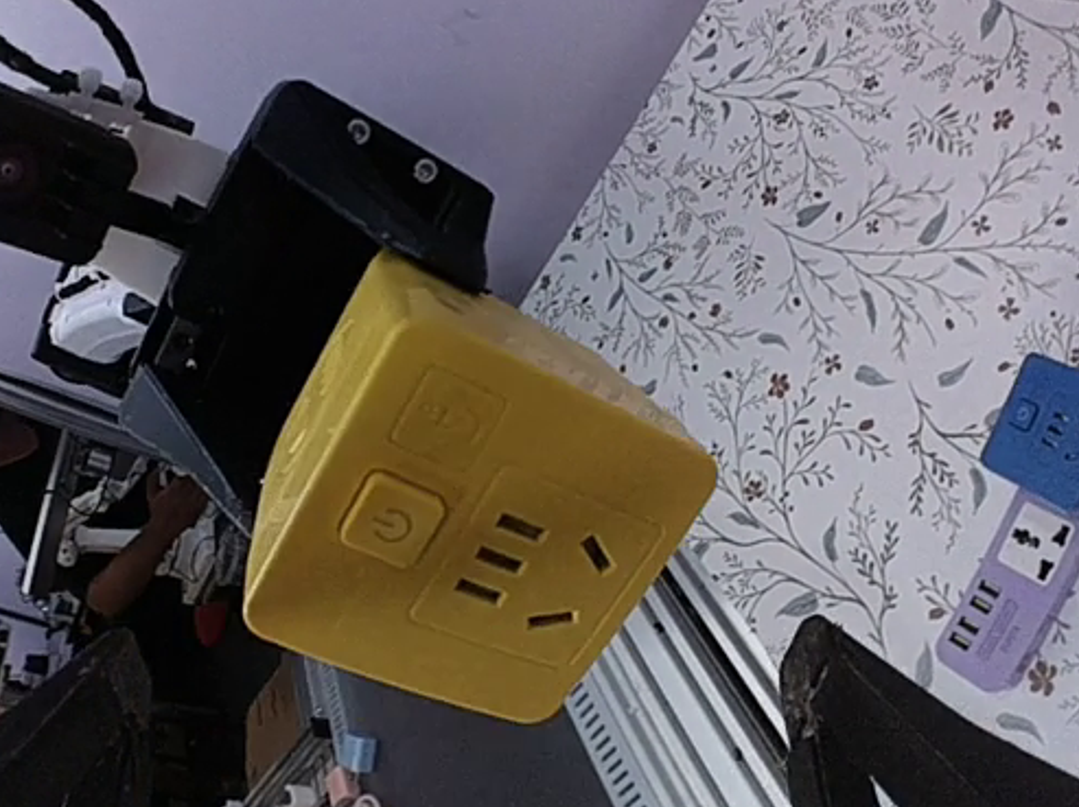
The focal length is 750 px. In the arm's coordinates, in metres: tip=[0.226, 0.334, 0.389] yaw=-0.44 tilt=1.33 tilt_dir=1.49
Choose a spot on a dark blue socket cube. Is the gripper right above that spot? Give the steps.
Dark blue socket cube: at (1069, 438)
Where the gripper would land: (1076, 659)
Error right in the picture ~ 0.048 m
Error up in the picture ~ 0.087 m
Picture right, in the arm's axes = (cos(yaw), sin(yaw)) = (cos(-0.44), sin(-0.44)) = (0.905, -0.426)
Picture up, in the arm's axes = (-sin(yaw), cos(yaw)) = (0.426, 0.905)
Move = error right * picture right + error up * picture up = 0.048 * (0.905, -0.426) + 0.087 * (0.426, 0.905) = (0.081, 0.058) m
Target = tip + move = (0.226, 0.334) + (0.081, 0.058) = (0.307, 0.392) m
Length of the move = sqrt(0.081**2 + 0.058**2) = 0.100 m
Lined up (within 0.02 m)? 0.100 >= 0.02, so no
